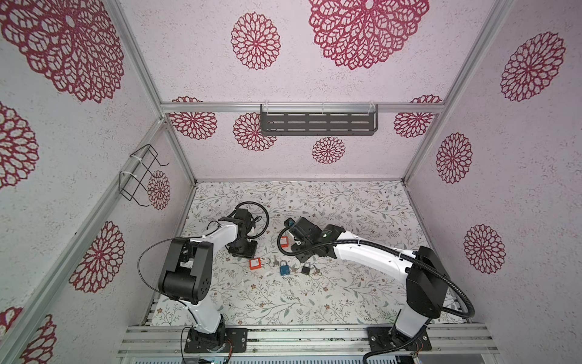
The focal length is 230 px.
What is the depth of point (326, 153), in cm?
116.1
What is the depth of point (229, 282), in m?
0.888
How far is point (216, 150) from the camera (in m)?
1.125
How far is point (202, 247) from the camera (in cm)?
49.8
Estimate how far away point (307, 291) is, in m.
0.864
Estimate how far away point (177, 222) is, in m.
1.122
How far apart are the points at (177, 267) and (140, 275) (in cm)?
6.8
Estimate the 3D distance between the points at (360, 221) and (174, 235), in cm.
88.6
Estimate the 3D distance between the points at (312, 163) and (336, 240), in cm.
70.3
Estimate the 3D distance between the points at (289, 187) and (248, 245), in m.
0.472
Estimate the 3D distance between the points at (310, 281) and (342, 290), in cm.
12.9
